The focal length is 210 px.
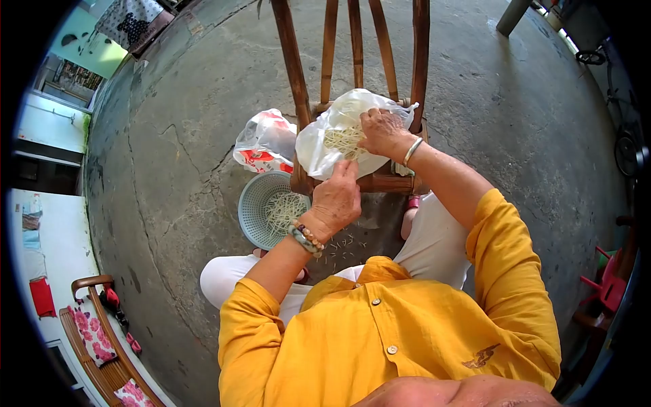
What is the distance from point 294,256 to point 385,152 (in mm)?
237

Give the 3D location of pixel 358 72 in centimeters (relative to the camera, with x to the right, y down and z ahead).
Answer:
(6.6, -31.3, 44.4)

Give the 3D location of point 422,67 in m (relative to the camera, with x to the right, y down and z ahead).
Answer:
(0.200, -0.291, 0.361)

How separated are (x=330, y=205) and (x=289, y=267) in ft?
0.390

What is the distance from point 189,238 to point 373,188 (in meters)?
0.920

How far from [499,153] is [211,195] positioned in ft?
4.378

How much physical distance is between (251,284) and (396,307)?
208mm

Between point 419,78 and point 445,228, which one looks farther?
point 419,78

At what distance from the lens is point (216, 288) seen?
0.355 metres

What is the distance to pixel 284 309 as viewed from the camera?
0.446 m

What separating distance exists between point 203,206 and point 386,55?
0.955m

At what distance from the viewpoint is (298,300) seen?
45.1 centimetres

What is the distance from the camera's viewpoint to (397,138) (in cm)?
34.3

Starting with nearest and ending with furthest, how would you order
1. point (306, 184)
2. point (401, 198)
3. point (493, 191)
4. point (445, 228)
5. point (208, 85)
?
point (493, 191)
point (445, 228)
point (306, 184)
point (401, 198)
point (208, 85)

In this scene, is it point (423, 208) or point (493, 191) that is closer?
point (493, 191)

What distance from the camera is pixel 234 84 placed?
0.891 m

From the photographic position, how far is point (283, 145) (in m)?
0.739

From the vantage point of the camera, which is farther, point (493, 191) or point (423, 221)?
point (423, 221)

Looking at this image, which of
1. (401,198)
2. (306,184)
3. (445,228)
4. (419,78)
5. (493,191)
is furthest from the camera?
(401,198)

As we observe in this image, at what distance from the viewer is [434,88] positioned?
29.22 inches

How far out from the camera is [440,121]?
0.734 meters

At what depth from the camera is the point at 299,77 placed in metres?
0.404

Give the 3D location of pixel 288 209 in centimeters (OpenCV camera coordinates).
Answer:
(-16.8, 3.9, 78.9)
